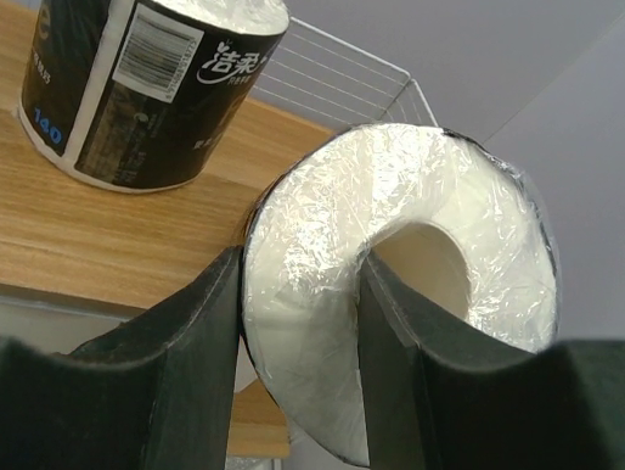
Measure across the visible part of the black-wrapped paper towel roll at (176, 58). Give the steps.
Real span ≈ 9.4 cm
Endpoints: (38, 22), (255, 79)
Span in the image = √((255 − 38)² + (79 − 22)²) = 224 px
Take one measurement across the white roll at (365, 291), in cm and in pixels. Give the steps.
Real span ≈ 10.0 cm
Endpoints: (256, 364), (524, 187)
Span in the image = √((524 − 256)² + (364 − 187)²) = 321 px
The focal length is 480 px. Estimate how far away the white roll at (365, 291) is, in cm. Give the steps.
Distance from the camera = focal length × real span / span in the image = 480 × 10.0 / 321 = 15.0 cm
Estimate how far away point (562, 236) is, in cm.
39.4
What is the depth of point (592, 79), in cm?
41.1
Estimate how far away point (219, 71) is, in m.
0.198
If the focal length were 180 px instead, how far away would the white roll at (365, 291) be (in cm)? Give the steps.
Distance from the camera = focal length × real span / span in the image = 180 × 10.0 / 321 = 5.6 cm
